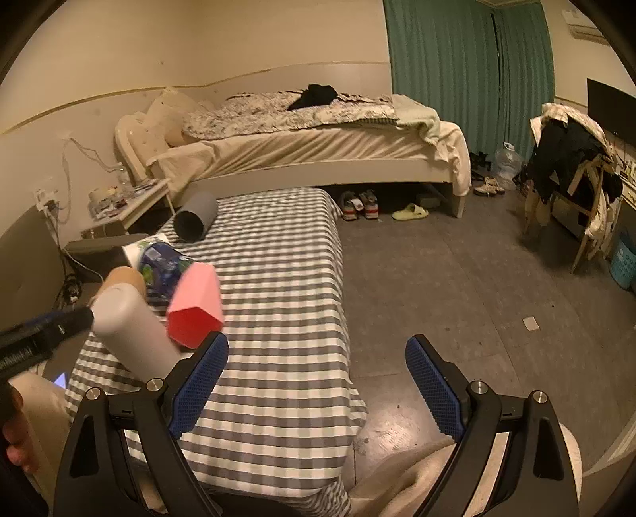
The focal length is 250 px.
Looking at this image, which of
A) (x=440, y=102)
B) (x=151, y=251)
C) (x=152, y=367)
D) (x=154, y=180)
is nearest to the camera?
(x=152, y=367)

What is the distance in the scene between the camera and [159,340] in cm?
20.6

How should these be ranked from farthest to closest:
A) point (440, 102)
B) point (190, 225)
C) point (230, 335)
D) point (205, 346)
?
point (440, 102) → point (190, 225) → point (230, 335) → point (205, 346)

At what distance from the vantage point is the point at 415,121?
1048mm

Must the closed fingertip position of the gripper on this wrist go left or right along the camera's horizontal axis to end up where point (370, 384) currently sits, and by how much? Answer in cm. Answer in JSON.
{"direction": "right", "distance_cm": 16.3}

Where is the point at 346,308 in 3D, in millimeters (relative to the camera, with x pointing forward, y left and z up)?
(940, -113, -162)

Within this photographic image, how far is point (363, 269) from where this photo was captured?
3.641 feet

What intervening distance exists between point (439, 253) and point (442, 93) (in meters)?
2.364

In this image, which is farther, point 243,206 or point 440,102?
point 440,102

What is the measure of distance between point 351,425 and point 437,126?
1.421 m

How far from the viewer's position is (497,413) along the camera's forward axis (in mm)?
51

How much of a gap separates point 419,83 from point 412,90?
13.9 cm

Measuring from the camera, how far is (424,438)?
51.4cm

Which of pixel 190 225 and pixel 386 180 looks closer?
pixel 190 225

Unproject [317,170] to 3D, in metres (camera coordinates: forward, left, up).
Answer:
(1.230, 0.001, 0.508)

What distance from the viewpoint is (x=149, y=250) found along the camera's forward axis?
0.302 meters

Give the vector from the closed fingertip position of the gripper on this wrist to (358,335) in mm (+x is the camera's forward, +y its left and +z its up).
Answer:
(705, -144, -206)

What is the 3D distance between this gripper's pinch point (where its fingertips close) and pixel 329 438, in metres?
0.111

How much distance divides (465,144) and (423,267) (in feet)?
2.689

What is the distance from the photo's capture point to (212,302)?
241 mm

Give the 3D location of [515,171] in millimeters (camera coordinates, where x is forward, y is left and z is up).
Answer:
(1668, -1924, 927)

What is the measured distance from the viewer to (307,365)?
22.5 centimetres

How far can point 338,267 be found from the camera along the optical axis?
0.385m

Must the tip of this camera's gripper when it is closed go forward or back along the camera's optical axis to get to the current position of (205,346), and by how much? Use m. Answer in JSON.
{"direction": "back", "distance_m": 0.038}

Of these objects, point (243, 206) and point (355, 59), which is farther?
point (355, 59)

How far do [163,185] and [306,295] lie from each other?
1283 mm

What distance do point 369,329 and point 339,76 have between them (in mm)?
2581
